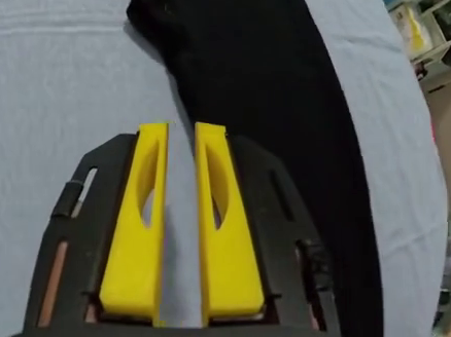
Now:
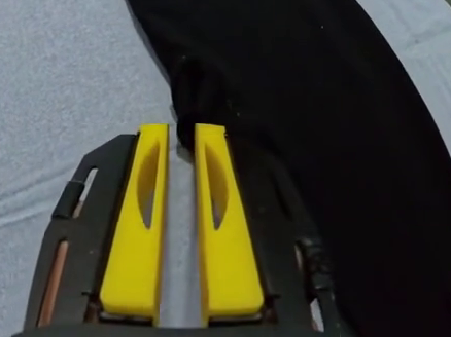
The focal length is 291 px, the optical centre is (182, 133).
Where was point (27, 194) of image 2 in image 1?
[15, 21]
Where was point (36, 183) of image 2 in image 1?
[24, 17]
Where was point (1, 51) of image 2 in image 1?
out of view
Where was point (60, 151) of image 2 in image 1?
[47, 4]
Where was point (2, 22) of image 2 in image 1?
out of view
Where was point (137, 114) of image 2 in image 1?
out of view
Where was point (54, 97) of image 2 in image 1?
out of view
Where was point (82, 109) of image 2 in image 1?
out of view
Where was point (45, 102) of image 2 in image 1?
out of view
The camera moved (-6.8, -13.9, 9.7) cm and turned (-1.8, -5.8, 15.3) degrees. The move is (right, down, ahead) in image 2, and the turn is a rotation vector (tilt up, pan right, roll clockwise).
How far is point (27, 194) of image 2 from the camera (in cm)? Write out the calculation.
In image 1: (15, 21)
Lens distortion: too large to triangulate
Estimated depth ~ 21.6 cm
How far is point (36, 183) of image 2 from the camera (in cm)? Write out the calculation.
In image 1: (24, 17)
Lens distortion: too large to triangulate
Estimated depth ~ 22.0 cm
